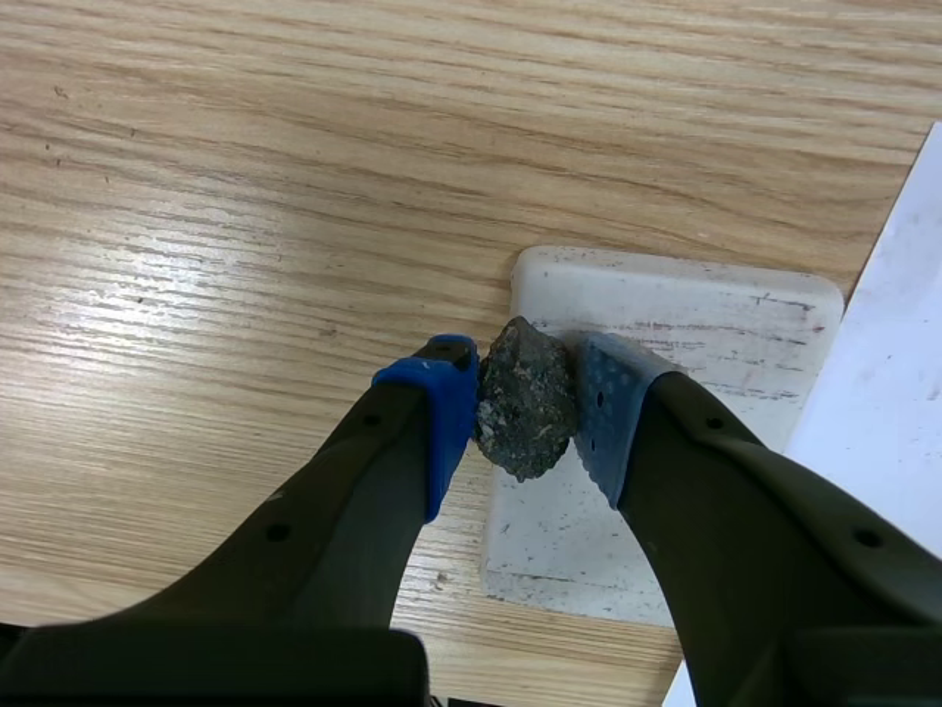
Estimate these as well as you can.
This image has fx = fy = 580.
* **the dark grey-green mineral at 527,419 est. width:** 26 millimetres
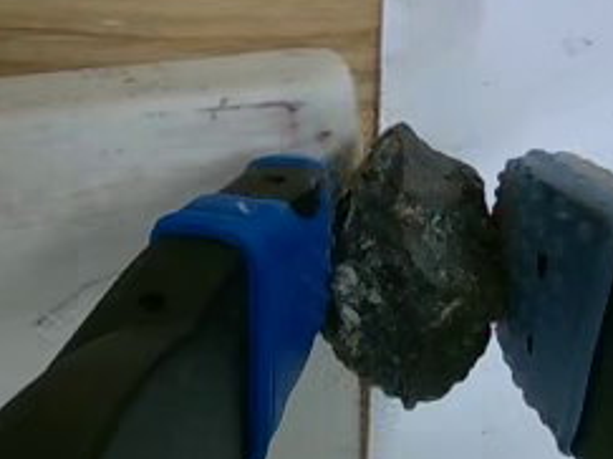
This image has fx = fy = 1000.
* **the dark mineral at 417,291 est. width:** 25 millimetres
